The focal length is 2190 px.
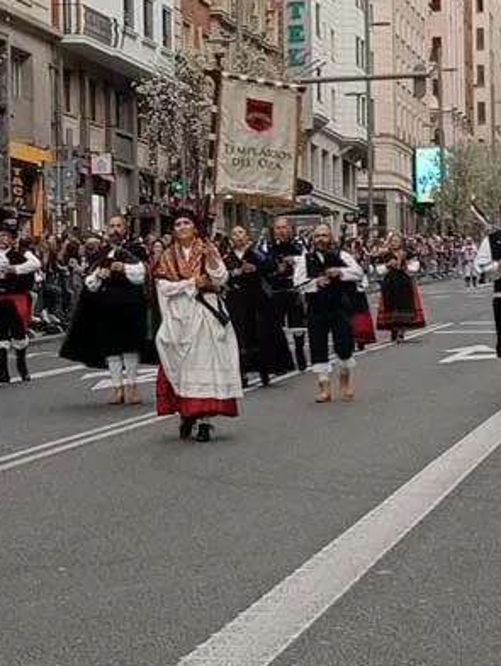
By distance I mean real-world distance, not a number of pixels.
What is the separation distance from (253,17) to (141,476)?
2276 inches

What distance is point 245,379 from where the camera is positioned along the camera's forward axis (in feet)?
79.3

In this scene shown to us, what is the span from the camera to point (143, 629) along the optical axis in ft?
26.6

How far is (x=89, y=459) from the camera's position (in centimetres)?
1463

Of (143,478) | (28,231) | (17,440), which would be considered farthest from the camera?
(28,231)

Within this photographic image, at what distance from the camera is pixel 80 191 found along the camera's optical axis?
4976 cm

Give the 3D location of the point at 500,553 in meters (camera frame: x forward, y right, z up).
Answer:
(10.11, 1.14, -1.00)

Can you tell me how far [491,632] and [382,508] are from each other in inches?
142

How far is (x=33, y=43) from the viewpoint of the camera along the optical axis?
46.5m

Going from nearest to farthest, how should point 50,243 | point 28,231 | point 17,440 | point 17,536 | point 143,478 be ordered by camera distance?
1. point 17,536
2. point 143,478
3. point 17,440
4. point 50,243
5. point 28,231

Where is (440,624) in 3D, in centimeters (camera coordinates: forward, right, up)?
(827, 71, -108)

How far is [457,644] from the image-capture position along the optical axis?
7.87m

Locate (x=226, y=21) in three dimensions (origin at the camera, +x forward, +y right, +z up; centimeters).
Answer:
(6643, -72, 947)

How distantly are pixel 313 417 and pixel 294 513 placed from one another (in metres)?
6.88

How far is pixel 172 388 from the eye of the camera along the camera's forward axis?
1631cm

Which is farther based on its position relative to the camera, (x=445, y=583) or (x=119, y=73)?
(x=119, y=73)

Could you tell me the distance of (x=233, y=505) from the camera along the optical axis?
473 inches

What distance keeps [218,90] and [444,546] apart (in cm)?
1765

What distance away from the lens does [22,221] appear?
132ft

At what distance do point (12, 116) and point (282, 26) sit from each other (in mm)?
32571

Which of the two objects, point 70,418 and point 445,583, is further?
point 70,418

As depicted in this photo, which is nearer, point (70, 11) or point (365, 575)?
point (365, 575)

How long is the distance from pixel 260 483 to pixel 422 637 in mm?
5228
